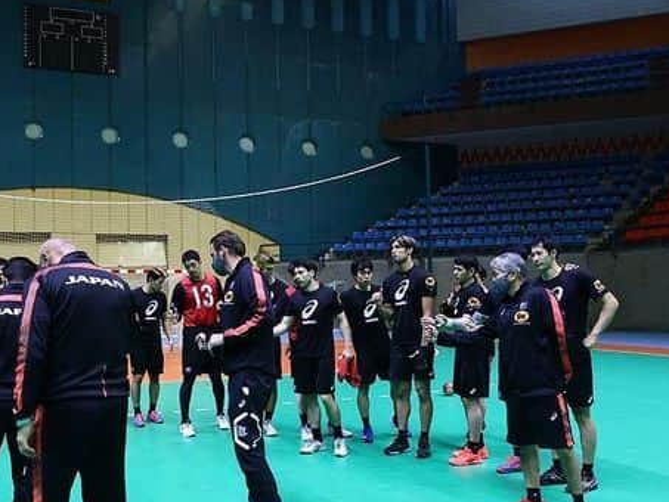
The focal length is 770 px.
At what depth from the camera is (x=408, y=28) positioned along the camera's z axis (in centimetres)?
3173

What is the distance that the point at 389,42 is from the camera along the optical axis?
31.2m

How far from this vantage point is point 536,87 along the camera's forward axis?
3051cm

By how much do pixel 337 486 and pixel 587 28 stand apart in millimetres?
28792

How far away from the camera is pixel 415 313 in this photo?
8454mm

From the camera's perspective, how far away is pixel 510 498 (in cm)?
658

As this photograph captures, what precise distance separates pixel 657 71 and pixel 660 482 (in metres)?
24.9

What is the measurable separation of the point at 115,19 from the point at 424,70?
12658mm

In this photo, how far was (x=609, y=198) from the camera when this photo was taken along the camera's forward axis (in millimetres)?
27772

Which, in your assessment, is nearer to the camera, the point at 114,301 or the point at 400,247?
the point at 114,301

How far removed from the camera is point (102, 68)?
24.8m

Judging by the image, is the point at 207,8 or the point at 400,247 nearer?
the point at 400,247

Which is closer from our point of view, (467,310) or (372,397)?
(467,310)

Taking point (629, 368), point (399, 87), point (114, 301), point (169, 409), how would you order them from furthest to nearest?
point (399, 87)
point (629, 368)
point (169, 409)
point (114, 301)

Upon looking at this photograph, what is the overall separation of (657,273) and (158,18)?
17.7 meters

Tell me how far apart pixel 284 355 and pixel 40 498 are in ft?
46.9

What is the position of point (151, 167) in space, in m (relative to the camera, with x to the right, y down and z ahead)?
(-6.17, -2.77, 25.36)

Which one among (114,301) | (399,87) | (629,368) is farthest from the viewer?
(399,87)

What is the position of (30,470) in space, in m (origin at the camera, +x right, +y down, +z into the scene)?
(-1.96, 1.41, 4.72)

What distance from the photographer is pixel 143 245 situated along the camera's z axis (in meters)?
24.7

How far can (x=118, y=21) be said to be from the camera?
25.4 meters

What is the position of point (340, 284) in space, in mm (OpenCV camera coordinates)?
(87, 1066, 24344)

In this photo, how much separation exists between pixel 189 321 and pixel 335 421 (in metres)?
2.44
